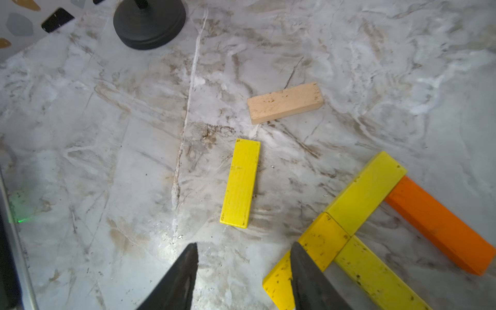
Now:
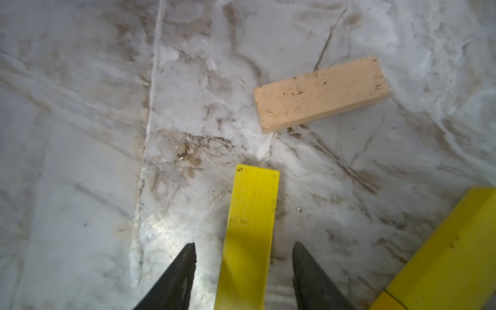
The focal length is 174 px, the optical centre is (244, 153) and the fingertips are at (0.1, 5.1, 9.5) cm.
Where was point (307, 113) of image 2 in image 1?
[277, 111]
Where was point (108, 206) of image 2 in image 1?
[160, 164]
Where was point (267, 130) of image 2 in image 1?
[254, 122]
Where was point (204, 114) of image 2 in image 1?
[219, 113]
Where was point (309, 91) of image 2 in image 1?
[278, 99]
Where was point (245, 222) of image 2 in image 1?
[240, 168]
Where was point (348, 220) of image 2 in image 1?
[301, 172]
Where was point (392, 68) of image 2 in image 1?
[329, 89]
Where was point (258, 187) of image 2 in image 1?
[247, 150]
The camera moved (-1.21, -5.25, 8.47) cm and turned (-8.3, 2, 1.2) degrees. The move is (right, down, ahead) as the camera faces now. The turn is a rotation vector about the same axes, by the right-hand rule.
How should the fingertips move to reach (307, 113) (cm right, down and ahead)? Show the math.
Match in image 1: (277, 111)
Lens distortion: small
Without the rotation = (277, 111) rotated by (8.3, -2, -1.2) degrees = (271, 83)
Disparity in x = 271 - 307 = -36 px
Pixels from centre = 271 - 244 = 27 px
Depth = (focal length · move right - pixels from centre · move ahead) / disparity = (174 · (-1.21) - 27 · 8.47) / (-36) = (-210.54 - 228.69) / (-36) = -439.23 / (-36) = 12.2 cm
Right of the camera = (x - centre x) · depth / focal length = (307 - 244) · 12.2 / 174 = 4.4 cm
Down from the camera = (y - centre y) · depth / focal length = (113 - 153) · 12.2 / 174 = -2.8 cm
From the fingertips = (right, down, depth) - fingertips = (4.4, -2.8, 12.2) - (0.1, 5.1, 9.5) = (4.3, -7.9, 2.7) cm
Is that point where the fingertips would close? no
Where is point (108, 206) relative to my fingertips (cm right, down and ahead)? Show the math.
Match in image 1: (160, 164)
Lens distortion: small
Without the rotation = (160, 164) rotated by (8.3, -2, -1.2) degrees = (152, 141)
Disparity in y = 141 - 206 = -65 px
Pixels from centre = 141 - 153 = -12 px
Depth = (focal length · move down - pixels from centre · move ahead) / disparity = (174 · (-5.25) - (-12) · 8.47) / (-65) = (-913.5 - (-101.64)) / (-65) = -811.86 / (-65) = 12.5 cm
Right of the camera ≈ -9.8 cm
Down from the camera ≈ 3.5 cm
From the fingertips = (right, down, depth) - fingertips = (-9.8, 3.5, 12.5) - (0.1, 5.1, 9.5) = (-9.9, -1.6, 3.0) cm
Is that point where the fingertips would close? no
